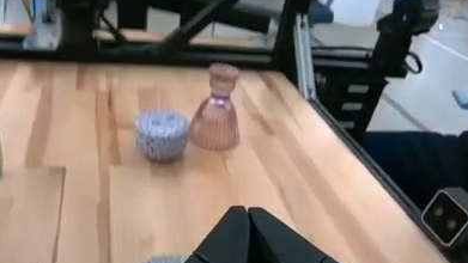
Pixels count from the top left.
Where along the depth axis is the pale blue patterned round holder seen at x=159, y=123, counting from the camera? 0.437 m
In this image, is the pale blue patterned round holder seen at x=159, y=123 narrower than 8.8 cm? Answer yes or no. yes
